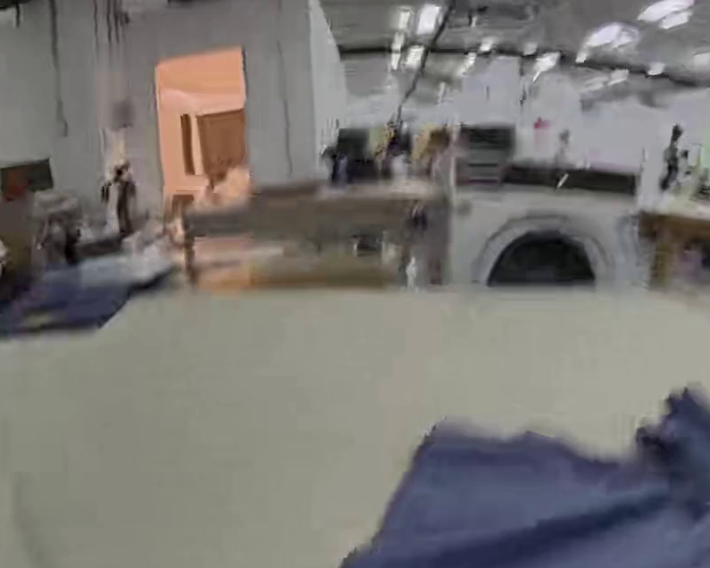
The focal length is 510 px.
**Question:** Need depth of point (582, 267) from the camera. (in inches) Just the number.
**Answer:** 59.2

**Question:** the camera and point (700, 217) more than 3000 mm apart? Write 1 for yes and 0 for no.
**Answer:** 0

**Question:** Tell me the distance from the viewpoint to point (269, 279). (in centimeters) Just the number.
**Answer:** 184.5

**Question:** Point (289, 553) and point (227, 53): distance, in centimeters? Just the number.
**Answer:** 665.6

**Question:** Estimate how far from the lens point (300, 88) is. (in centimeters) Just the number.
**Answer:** 607.3

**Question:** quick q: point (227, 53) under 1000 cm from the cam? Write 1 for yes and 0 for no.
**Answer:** 1

